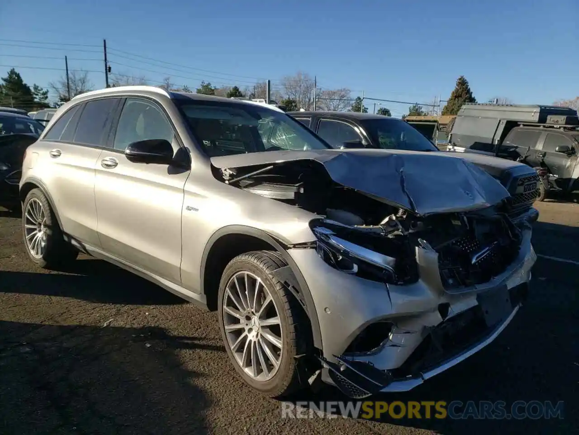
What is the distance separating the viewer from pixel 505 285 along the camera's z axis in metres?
2.93

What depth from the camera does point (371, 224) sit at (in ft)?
9.37

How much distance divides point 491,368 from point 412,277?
130 cm

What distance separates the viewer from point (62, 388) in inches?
112

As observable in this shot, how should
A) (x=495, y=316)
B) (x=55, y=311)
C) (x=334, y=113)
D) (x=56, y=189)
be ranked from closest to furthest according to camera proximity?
(x=495, y=316) < (x=55, y=311) < (x=56, y=189) < (x=334, y=113)

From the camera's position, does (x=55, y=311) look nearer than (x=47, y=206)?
Yes

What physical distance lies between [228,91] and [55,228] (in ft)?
91.8

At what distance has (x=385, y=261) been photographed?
245 cm

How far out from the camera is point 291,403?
278cm

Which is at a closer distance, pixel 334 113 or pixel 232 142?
pixel 232 142

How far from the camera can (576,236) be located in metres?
7.54

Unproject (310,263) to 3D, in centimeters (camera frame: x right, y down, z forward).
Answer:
(12, 25, 244)

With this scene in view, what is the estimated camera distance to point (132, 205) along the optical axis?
3.71 metres

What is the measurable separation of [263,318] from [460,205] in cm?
142

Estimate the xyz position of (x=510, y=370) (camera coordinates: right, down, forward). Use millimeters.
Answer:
(1560, 1083, 3195)

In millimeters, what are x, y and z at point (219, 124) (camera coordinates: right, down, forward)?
(-601, -791, 3861)

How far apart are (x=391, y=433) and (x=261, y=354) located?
87cm

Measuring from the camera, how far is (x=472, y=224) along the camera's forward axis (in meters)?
3.03

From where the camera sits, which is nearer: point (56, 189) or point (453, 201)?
point (453, 201)

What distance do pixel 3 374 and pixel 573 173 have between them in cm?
1270

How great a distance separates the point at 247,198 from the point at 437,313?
134 centimetres

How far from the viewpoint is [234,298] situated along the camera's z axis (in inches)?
117

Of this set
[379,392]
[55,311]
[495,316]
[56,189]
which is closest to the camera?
[379,392]
